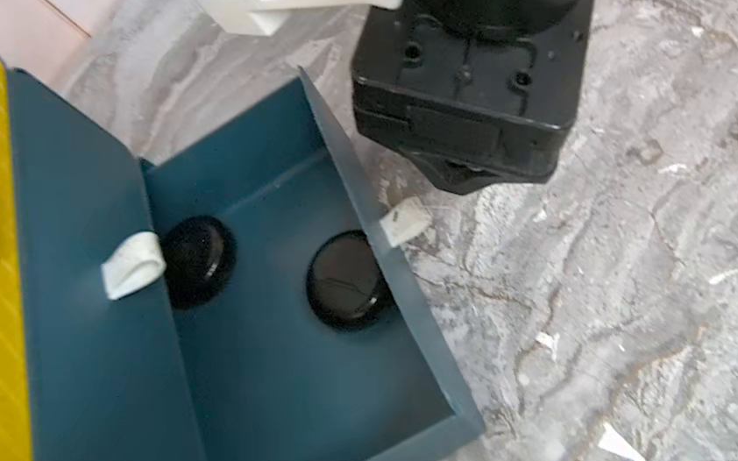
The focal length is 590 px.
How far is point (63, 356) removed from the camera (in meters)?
0.20

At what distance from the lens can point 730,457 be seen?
232 millimetres

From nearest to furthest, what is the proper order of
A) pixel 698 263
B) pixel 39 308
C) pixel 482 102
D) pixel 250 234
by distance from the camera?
pixel 482 102 < pixel 39 308 < pixel 698 263 < pixel 250 234

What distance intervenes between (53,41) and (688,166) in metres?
0.51

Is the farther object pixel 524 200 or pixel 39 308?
pixel 524 200

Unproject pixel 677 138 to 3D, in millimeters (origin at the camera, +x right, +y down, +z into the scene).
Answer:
(155, -43, 279)

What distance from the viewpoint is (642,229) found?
272 mm

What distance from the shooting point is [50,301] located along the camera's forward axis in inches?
8.04

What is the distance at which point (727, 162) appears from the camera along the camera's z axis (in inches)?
10.47

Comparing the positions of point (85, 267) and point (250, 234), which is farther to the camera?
point (250, 234)

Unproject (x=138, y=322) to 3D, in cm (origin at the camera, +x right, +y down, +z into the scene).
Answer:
(-8.7, 3.1, 24.2)

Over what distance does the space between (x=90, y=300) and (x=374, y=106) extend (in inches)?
5.06

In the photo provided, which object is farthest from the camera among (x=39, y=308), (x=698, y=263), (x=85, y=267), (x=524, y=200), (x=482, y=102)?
(x=524, y=200)

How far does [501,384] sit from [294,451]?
10.2 centimetres

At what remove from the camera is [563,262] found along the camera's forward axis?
0.28 m

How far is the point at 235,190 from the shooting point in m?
0.35

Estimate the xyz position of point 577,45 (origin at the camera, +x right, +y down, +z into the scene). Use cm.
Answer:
(5.7, -4.7, 15.2)

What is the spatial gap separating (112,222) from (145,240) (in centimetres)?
3.6

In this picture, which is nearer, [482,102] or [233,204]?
[482,102]

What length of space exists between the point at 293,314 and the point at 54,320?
135mm

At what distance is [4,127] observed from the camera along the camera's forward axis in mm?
226

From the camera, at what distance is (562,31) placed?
0.15m

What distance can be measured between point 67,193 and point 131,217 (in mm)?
38
